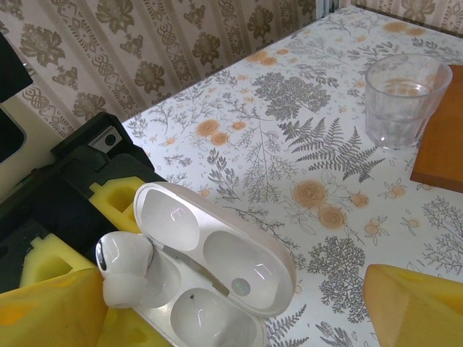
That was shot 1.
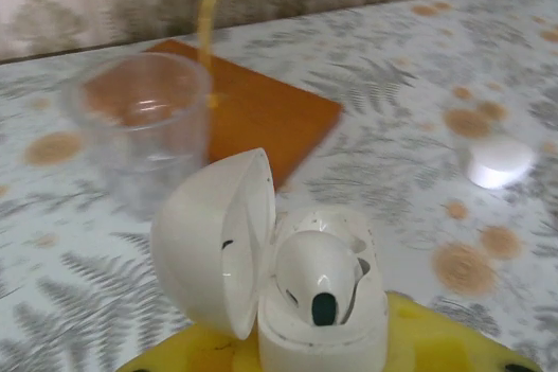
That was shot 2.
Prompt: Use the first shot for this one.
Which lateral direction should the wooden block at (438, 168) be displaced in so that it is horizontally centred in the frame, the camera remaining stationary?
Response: left

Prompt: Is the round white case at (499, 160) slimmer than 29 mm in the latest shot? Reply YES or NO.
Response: NO

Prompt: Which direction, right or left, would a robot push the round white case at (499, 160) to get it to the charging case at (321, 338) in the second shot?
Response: left

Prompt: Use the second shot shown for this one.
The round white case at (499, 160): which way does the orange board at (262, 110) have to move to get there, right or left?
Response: right

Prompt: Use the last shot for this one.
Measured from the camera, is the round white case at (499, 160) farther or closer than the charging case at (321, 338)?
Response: farther

